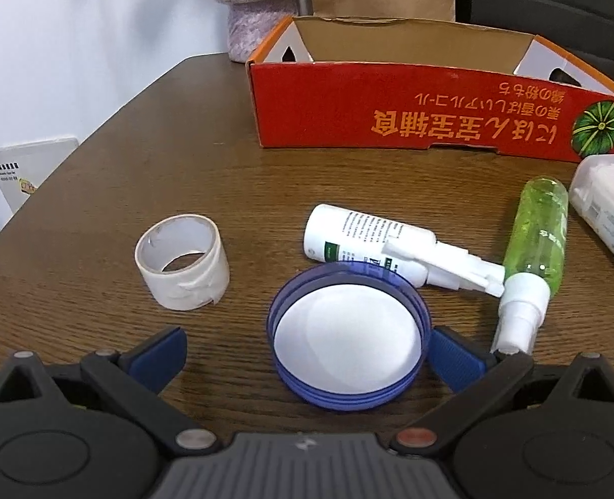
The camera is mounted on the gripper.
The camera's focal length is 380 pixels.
closest to lens, the surface at (468,171) or the surface at (34,364):
the surface at (34,364)
closer to viewer the surface at (507,406) vs the surface at (437,59):
the surface at (507,406)
line length the surface at (34,364) to the surface at (437,59):
49.9 cm
the surface at (49,116) z distance from camera:
69.5 cm
lens-to-surface at (262,420) distance:
13.8 cm
